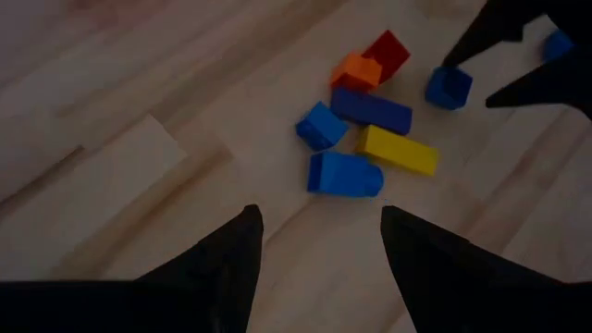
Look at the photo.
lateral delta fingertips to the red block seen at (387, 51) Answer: Right 69 millimetres
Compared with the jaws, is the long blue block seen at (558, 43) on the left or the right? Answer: Right
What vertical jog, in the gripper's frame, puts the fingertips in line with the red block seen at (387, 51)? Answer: Up 64 millimetres
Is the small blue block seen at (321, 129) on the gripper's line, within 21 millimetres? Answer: Yes
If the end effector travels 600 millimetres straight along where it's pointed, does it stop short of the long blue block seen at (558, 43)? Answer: No
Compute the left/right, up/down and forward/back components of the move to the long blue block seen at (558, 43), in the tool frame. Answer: Right 282 millimetres, up 75 millimetres, forward 267 millimetres
